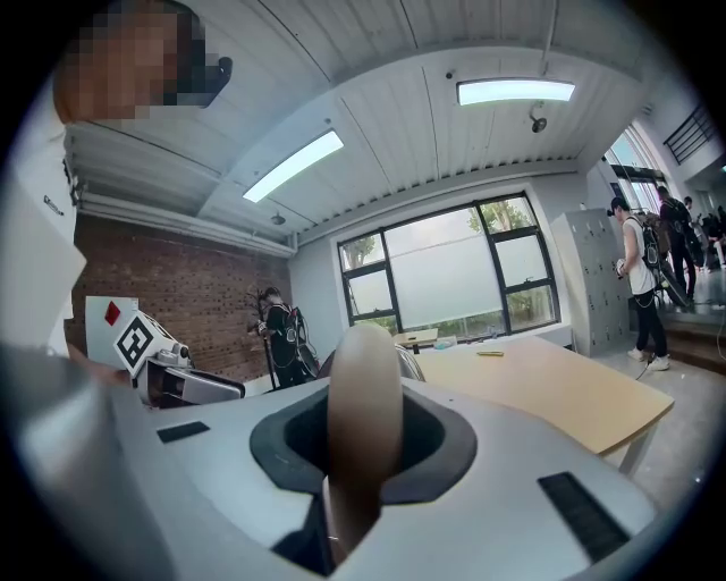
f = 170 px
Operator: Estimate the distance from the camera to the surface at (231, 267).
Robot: The surface at (231, 267) sits about 2.27 m away.
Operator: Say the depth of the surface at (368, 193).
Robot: Roughly 2.44 m.
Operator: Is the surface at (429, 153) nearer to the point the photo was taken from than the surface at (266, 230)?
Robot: yes
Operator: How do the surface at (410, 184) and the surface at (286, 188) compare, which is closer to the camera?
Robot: The surface at (286, 188), I think.
